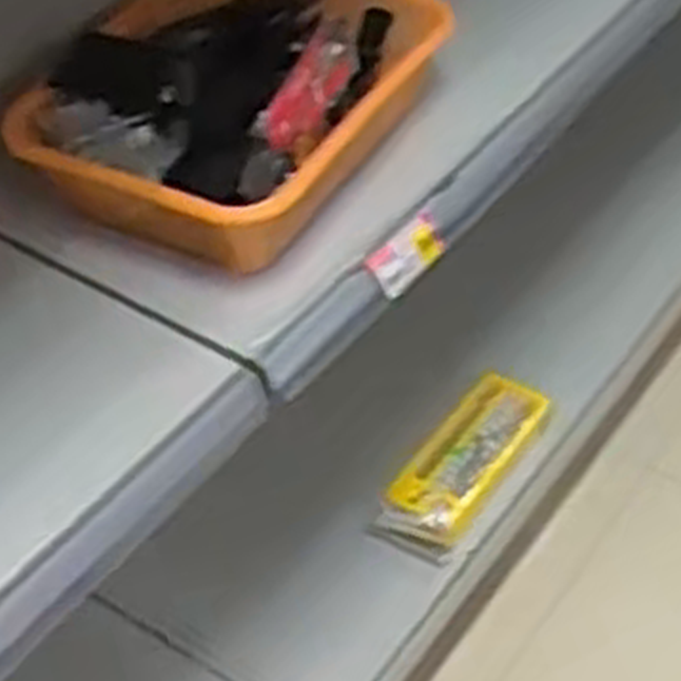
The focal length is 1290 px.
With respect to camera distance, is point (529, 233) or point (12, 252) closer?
point (12, 252)

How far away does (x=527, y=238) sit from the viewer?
2.031 metres

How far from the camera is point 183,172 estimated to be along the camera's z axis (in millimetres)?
1107

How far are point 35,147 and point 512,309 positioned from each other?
1.102m

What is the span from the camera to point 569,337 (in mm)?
2101

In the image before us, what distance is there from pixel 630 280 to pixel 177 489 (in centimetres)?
123.9

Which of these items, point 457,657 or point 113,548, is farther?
point 457,657

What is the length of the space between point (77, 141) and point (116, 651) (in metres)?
0.705

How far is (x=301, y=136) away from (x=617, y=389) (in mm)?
876

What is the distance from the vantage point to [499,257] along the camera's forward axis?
6.668 ft

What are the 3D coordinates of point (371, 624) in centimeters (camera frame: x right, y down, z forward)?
(4.0, 36.3, 163.4)

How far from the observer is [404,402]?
2106 mm

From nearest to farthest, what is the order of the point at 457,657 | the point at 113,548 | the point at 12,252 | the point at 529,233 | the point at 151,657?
1. the point at 113,548
2. the point at 12,252
3. the point at 151,657
4. the point at 457,657
5. the point at 529,233

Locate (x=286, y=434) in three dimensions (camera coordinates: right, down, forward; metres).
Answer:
(-0.087, 0.153, 2.093)

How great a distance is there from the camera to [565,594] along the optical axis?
1.809m

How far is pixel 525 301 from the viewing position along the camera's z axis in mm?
2063

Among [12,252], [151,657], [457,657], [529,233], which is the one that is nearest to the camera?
[12,252]

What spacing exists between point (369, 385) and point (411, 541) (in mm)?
448

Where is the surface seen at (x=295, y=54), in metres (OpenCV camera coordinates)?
(-0.040, -0.258, 1.175)

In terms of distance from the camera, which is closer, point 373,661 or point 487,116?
point 487,116

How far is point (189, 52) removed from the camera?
1237mm

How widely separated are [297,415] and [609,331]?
20.89 inches

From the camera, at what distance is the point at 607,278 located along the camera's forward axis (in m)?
2.097
